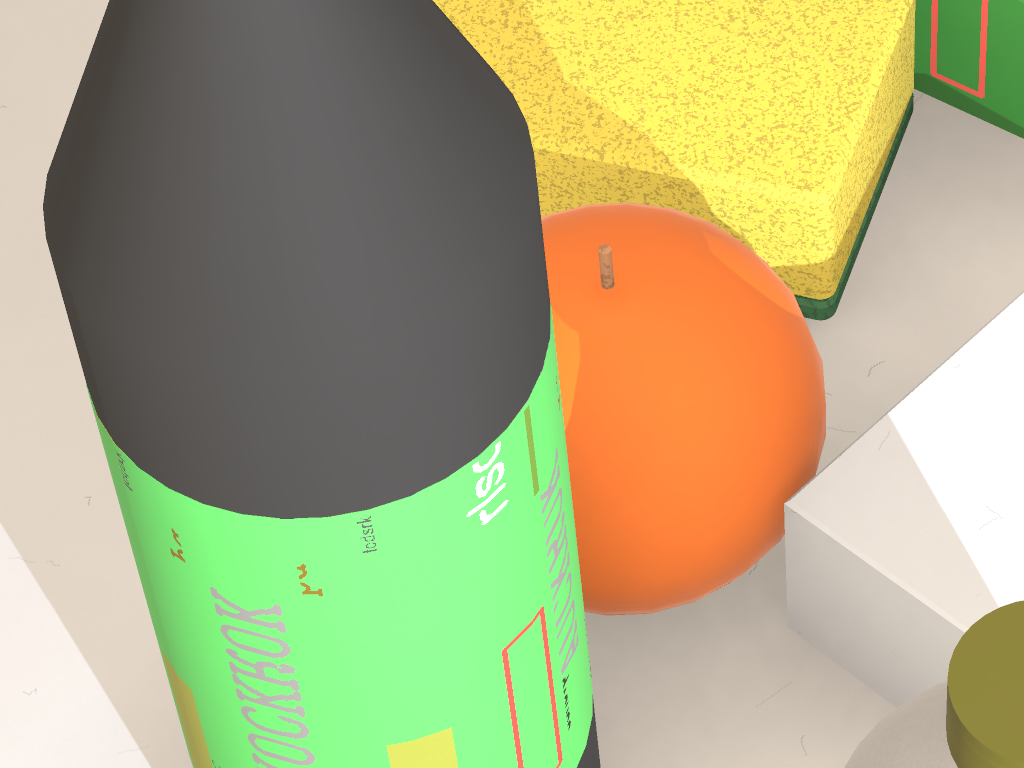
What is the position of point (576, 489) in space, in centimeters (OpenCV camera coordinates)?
(1.2, 2.0, 64.7)

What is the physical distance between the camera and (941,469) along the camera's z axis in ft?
2.17

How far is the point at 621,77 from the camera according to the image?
73.9cm

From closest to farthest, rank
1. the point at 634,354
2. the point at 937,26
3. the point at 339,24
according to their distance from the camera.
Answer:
the point at 339,24 → the point at 634,354 → the point at 937,26

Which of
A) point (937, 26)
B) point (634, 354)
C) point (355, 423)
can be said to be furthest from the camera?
point (937, 26)

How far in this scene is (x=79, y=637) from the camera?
706mm

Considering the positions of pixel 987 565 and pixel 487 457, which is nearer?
pixel 487 457

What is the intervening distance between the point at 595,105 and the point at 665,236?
0.253 feet

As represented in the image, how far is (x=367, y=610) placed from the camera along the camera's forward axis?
1.811 ft

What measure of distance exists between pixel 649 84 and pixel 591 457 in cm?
12.2

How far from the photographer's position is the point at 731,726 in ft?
2.23

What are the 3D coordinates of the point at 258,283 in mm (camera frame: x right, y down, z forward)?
(-37, -15, 498)

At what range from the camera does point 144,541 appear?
0.56 metres

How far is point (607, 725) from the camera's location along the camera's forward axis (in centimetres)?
68.2

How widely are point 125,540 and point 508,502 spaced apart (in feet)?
0.61

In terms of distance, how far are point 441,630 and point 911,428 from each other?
14.2cm

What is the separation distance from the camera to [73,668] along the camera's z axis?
70.1 cm

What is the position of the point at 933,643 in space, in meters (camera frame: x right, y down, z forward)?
(0.080, 0.049, 0.650)

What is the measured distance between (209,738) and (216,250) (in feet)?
0.44

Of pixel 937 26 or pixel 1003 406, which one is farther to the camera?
pixel 937 26

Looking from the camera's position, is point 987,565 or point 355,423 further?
point 987,565

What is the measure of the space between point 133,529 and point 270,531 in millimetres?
40

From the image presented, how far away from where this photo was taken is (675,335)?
0.65 metres
